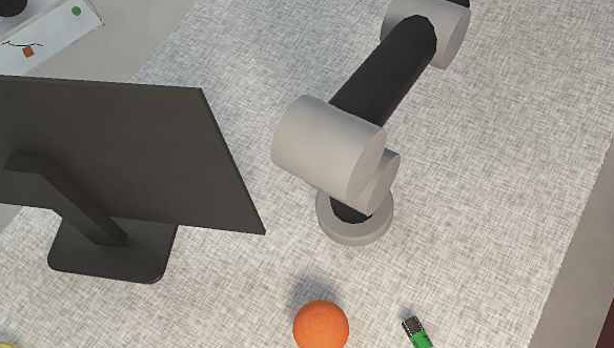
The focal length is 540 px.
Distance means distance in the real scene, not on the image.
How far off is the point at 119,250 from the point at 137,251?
33 mm

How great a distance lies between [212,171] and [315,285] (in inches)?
12.03

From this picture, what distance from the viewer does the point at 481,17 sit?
109.3cm

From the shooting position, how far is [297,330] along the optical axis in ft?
2.529

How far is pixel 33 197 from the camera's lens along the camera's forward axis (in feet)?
2.783

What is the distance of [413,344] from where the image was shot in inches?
31.08

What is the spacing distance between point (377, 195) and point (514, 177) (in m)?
0.293

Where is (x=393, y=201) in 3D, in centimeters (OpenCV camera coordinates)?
(14.7, 4.7, 92.1)

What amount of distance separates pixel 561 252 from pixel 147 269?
0.667 m

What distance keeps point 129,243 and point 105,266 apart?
2.16 inches

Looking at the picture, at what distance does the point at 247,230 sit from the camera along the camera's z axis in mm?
818

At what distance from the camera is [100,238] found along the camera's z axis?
2.928 feet

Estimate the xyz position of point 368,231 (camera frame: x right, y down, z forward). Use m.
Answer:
(0.098, 0.093, 0.862)

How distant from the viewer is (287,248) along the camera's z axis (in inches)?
35.45

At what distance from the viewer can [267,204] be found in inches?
37.17

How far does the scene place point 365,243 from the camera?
2.879 feet

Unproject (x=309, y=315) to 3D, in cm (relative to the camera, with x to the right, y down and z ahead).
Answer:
(0.4, 20.3, 76.8)
